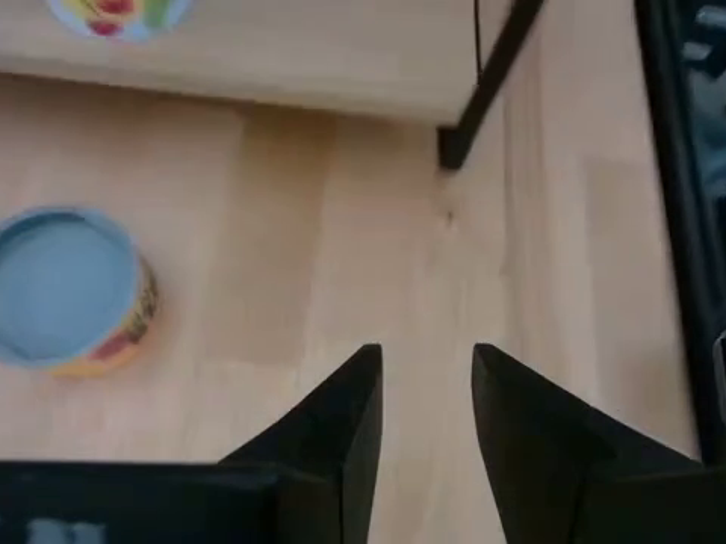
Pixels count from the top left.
Prompt: Is the spot at pixel column 201, row 209 more distant from the camera than 12 centimeters? Reply YES or NO.
Response: YES

Prompt: Is the low can at column 58, row 287 more distant from the camera than 14 centimeters? Reply YES or NO.
Response: YES

Prompt: Is the spot at pixel column 536, row 132 more distant from the camera than 70 centimeters? Reply YES or NO.
Response: NO

Prompt: Is the spot at pixel column 436, row 306 more distant from the camera than 53 centimeters? Reply YES or NO.
Response: NO

Prompt: Is the spot at pixel column 384, row 68 more distant from the camera than 40 centimeters? Reply YES or NO.
Response: NO

